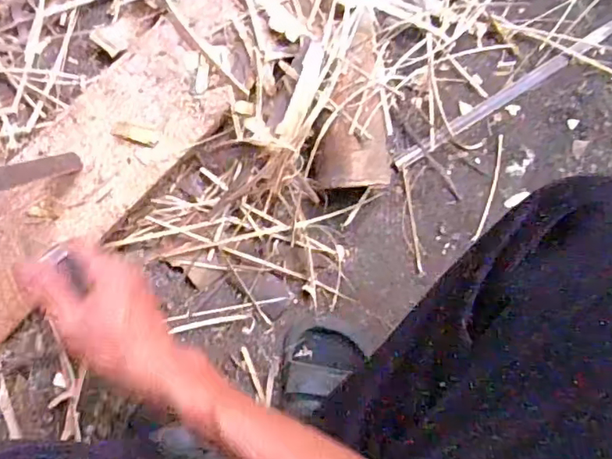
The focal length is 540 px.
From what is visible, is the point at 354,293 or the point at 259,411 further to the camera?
the point at 354,293

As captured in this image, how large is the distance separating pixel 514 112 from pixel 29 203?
57.4cm

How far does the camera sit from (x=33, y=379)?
0.574m

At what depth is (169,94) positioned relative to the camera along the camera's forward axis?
1.792 ft

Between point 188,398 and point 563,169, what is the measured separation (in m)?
0.552

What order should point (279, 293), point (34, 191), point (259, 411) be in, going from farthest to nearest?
point (279, 293)
point (34, 191)
point (259, 411)

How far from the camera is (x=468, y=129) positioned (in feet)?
2.177

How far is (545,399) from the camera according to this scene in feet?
1.267

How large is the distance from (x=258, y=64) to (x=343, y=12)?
10.5 cm

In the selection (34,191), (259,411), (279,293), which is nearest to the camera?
(259,411)

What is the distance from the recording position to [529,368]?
39.8 centimetres

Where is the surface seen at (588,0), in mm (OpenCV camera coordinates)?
(369, -301, 697)

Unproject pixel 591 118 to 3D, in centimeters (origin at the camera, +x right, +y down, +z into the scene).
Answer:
(36.7, -14.6, 70.3)

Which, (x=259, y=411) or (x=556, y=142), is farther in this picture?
(x=556, y=142)

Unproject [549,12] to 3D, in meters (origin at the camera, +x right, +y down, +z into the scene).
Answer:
(0.312, -0.281, 0.684)

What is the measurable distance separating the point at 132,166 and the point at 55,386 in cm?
25.3

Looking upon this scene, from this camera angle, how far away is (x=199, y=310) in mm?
618

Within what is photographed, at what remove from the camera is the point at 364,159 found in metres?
0.577

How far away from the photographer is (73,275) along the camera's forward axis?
0.393 meters

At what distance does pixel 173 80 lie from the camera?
545 millimetres

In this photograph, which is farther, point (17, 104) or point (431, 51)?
point (431, 51)

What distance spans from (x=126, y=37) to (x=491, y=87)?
44.4cm

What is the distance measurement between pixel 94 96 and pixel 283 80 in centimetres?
19.5
